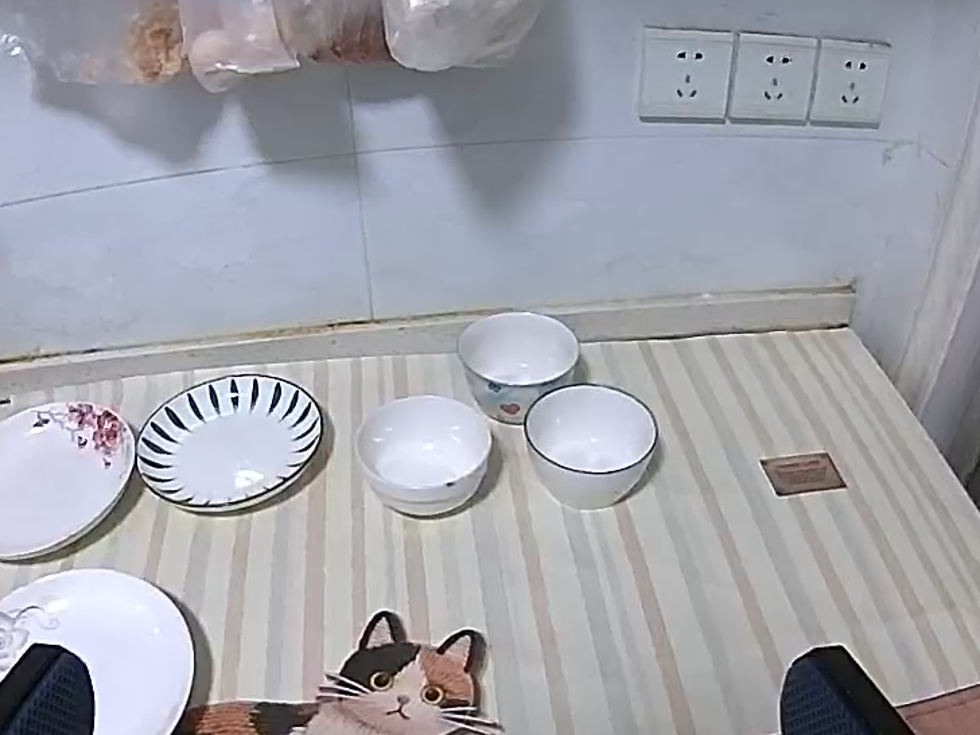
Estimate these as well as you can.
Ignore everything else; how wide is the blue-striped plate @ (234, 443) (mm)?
Looks like 177 mm.
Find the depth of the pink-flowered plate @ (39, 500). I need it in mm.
About 699 mm from the camera.
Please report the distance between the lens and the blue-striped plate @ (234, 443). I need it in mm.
About 748 mm.
